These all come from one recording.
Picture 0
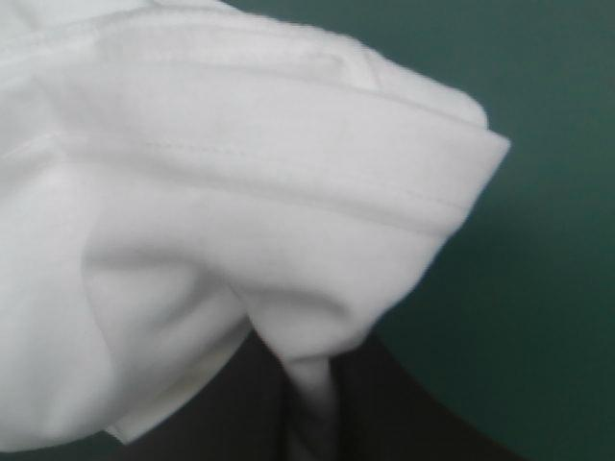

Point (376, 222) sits 8 cm from the camera.
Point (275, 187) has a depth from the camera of 8 cm.
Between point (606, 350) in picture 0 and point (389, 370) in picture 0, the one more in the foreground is point (389, 370) in picture 0.
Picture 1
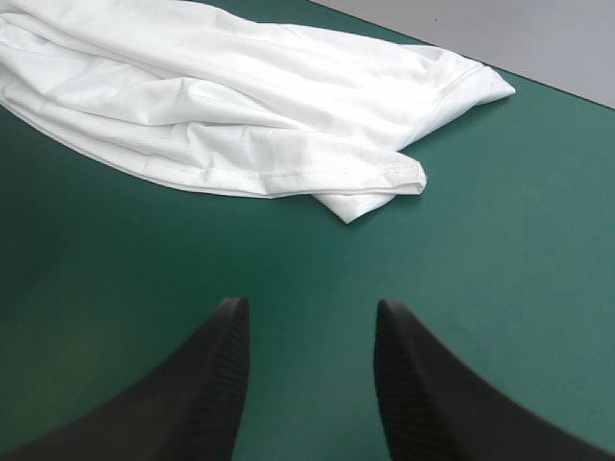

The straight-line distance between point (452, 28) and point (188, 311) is 37 cm.
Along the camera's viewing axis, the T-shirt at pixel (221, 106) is 41 cm out.
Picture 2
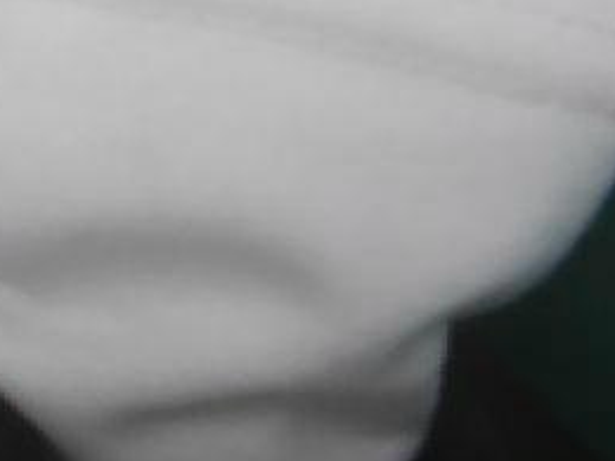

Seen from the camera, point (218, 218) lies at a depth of 10 cm.
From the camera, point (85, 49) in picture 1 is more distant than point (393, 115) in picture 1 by 8 cm.
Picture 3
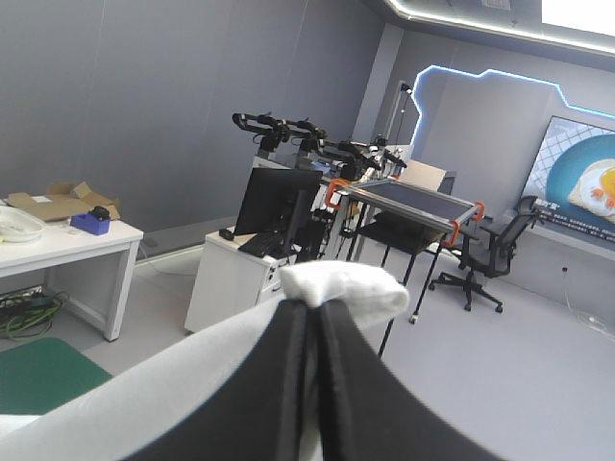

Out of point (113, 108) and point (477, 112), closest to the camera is point (113, 108).
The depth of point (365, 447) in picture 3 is 6 cm.
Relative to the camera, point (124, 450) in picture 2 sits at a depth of 10 cm.
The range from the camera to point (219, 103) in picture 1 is 41 cm.
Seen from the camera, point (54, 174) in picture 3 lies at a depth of 200 cm.
